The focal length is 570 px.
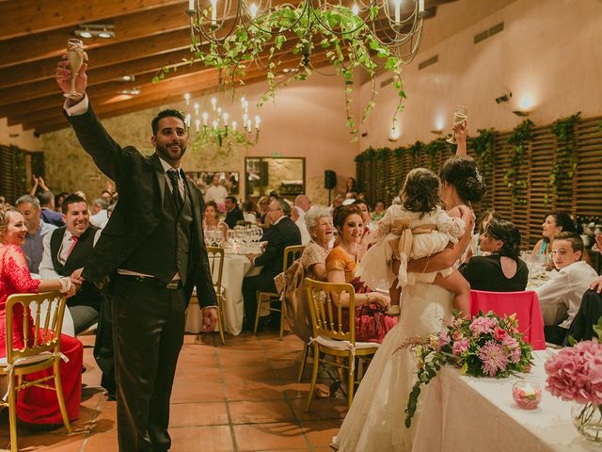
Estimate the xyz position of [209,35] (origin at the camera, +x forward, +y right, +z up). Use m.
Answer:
(3.18, -0.51, 1.06)

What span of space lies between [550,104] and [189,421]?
641cm

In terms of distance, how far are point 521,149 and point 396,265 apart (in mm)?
5835

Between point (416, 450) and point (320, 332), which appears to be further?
point (320, 332)

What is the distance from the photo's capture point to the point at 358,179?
16.8 m

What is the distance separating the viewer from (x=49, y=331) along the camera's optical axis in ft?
12.5

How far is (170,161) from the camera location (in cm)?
264

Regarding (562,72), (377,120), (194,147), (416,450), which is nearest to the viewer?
(416,450)

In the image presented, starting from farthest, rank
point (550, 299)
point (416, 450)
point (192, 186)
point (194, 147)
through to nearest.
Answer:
point (194, 147), point (550, 299), point (192, 186), point (416, 450)

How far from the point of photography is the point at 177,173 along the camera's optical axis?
271cm

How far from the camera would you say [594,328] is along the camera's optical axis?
1.57 meters

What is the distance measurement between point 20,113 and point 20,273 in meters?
9.73

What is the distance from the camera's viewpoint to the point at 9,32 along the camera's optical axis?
6543 mm

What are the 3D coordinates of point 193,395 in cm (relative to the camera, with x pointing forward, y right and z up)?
(428, -80, -126)

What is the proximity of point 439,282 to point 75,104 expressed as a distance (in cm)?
188

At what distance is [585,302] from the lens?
12.0 feet

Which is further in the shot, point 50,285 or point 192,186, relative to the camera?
point 50,285

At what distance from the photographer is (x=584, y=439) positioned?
4.99 feet

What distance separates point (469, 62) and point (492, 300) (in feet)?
25.3

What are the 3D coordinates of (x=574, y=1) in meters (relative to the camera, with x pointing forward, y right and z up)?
(7.14, 3.40, 2.79)

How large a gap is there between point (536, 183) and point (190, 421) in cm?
603

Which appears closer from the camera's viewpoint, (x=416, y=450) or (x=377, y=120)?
(x=416, y=450)

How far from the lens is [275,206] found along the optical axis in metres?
6.68
